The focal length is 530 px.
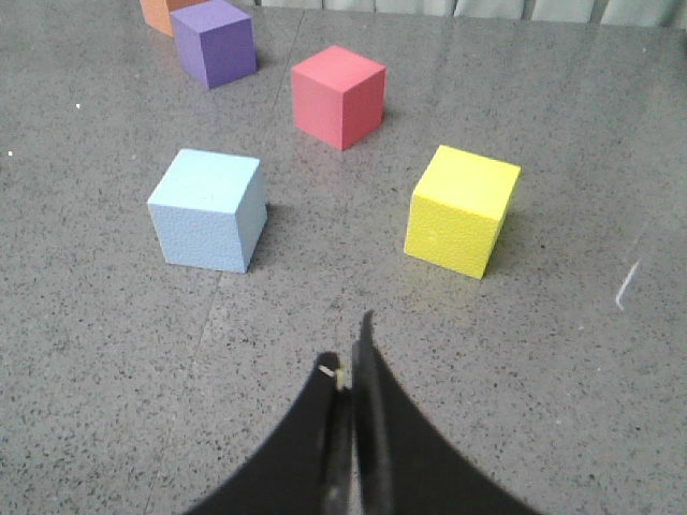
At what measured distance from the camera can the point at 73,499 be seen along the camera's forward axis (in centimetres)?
27.3

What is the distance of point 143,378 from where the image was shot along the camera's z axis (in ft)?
1.055

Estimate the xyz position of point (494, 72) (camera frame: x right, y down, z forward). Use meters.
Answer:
(0.171, -0.192, 0.591)

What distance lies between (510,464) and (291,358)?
0.455 ft

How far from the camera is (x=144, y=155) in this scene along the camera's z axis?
1.560 ft

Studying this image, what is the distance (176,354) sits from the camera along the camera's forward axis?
33.4 centimetres

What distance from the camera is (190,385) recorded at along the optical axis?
0.318 meters

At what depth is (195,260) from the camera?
379 millimetres

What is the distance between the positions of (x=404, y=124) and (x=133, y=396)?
0.343 meters

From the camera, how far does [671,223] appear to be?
1.395 ft

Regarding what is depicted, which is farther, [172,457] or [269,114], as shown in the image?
[269,114]

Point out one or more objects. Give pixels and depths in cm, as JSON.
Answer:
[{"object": "red cube", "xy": [338, 96], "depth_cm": 44.8}, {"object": "yellow cube", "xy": [462, 210], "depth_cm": 34.6}]

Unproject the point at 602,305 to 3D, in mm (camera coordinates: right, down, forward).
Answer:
(181, 41, 366)

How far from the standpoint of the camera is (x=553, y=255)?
398 millimetres

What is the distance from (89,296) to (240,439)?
0.153 meters

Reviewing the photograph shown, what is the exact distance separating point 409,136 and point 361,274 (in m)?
0.181

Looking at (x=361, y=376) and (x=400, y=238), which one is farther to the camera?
(x=400, y=238)

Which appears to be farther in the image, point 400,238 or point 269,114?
point 269,114
